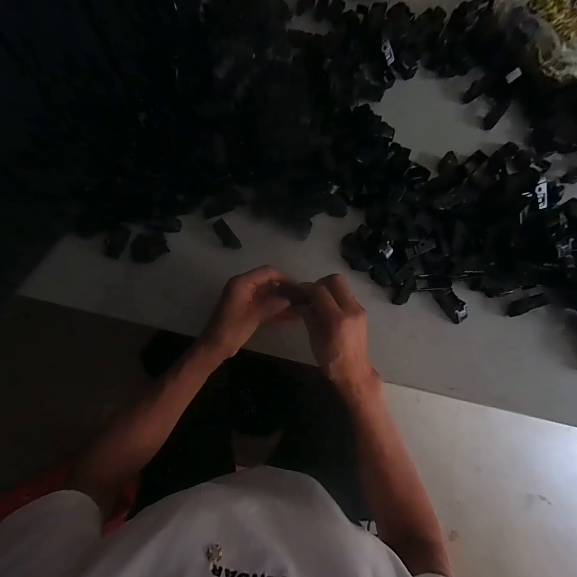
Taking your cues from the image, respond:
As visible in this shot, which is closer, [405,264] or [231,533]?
[231,533]

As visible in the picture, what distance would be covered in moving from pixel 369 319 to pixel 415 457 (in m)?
0.704

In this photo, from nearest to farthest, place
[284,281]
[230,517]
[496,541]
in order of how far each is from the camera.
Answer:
1. [230,517]
2. [284,281]
3. [496,541]

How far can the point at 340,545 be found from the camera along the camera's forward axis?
240 millimetres

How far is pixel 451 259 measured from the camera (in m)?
0.436

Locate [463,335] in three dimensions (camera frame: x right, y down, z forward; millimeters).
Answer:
(243, 68, 424)

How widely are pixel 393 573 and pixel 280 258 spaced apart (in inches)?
13.95

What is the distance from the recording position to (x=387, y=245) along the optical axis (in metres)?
0.424

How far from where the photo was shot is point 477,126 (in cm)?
52.0

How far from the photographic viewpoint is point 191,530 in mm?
226

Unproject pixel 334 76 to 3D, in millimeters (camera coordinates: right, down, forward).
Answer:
(71, -341, 489)

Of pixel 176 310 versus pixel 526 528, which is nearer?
pixel 176 310

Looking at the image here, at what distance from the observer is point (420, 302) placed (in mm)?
428

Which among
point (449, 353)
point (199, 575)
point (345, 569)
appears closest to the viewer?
point (199, 575)

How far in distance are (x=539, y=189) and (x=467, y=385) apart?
28.1cm

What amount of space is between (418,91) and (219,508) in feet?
2.195

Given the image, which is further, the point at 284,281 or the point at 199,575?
the point at 284,281

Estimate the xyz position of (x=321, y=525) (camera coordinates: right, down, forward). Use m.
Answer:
(0.029, 0.211, 0.256)

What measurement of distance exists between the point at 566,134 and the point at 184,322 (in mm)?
673

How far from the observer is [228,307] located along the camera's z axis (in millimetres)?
330

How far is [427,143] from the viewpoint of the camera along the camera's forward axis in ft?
1.682

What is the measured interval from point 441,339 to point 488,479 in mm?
752

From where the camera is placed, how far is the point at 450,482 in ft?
2.874
